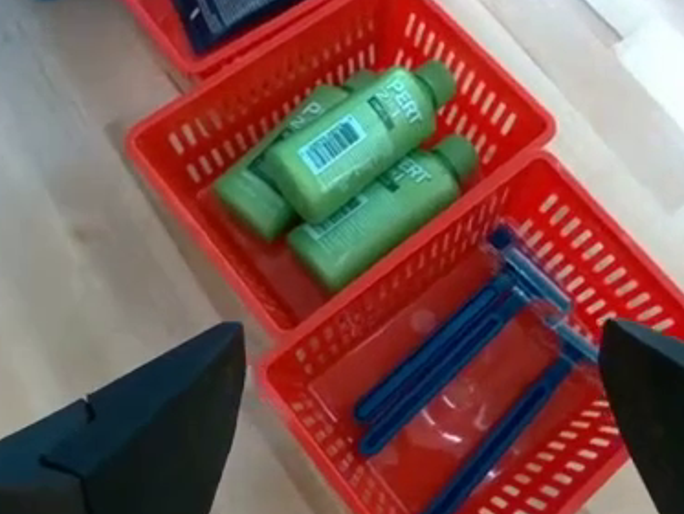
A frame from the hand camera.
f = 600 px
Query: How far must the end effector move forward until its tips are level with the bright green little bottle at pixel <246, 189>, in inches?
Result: 6.7 inches
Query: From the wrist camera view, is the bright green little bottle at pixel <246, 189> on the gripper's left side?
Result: yes
